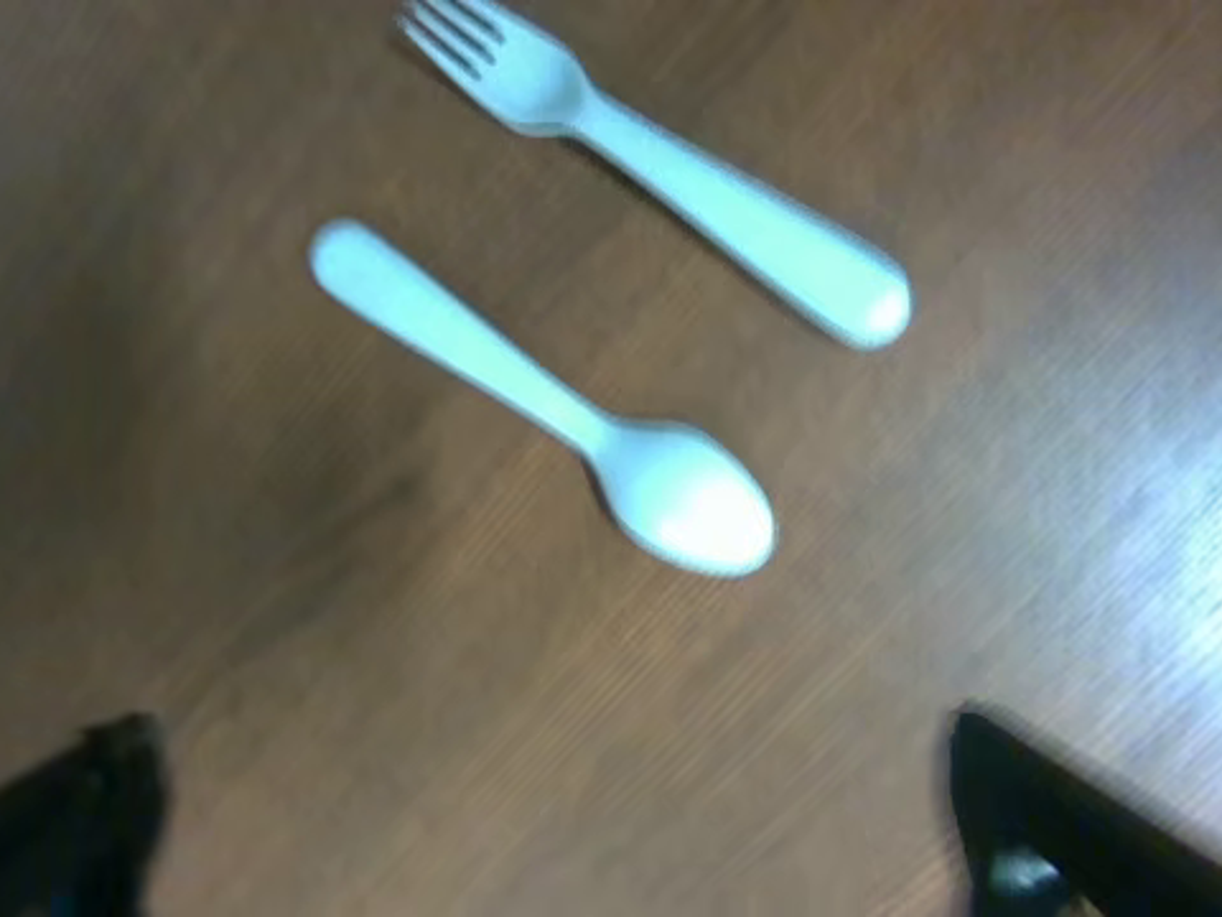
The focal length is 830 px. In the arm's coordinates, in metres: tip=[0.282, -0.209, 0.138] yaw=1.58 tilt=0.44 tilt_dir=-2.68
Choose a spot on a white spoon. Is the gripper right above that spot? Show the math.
White spoon: at (683, 495)
Spot straight below the gripper: (636, 559)
Gap right in the image ~ 0.013 m
Gap up in the image ~ 0.020 m
Image right, in the arm's axes = (cos(yaw), sin(yaw)) = (cos(1.58), sin(1.58)) = (-0.009, 1.000)
Image up, in the arm's axes = (-sin(yaw), cos(yaw)) = (-1.000, -0.009)
Move = gap right * image right + gap up * image up = 0.013 * (-0.009, 1.000) + 0.020 * (-1.000, -0.009) = (-0.020, 0.013) m
Target = tip + move = (0.282, -0.209) + (-0.020, 0.013) = (0.262, -0.196) m
Distance to move = sqrt((-0.020)**2 + 0.013**2) = 0.024 m
Lined up (within 0.02 m)? 0.024 >= 0.02, so no
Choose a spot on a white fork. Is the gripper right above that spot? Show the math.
White fork: at (515, 67)
Spot straight below the gripper: (636, 559)
Gap right in the image ~ -0.035 m
Gap up in the image ~ 0.140 m
Image right, in the arm's axes = (cos(yaw), sin(yaw)) = (cos(1.58), sin(1.58)) = (-0.009, 1.000)
Image up, in the arm's axes = (-sin(yaw), cos(yaw)) = (-1.000, -0.009)
Move = gap right * image right + gap up * image up = -0.035 * (-0.009, 1.000) + 0.140 * (-1.000, -0.009) = (-0.140, -0.036) m
Target = tip + move = (0.282, -0.209) + (-0.140, -0.036) = (0.142, -0.245) m
Distance to move = sqrt((-0.140)**2 + (-0.036)**2) = 0.145 m
Lined up (within 0.02 m)? 0.145 >= 0.02, so no
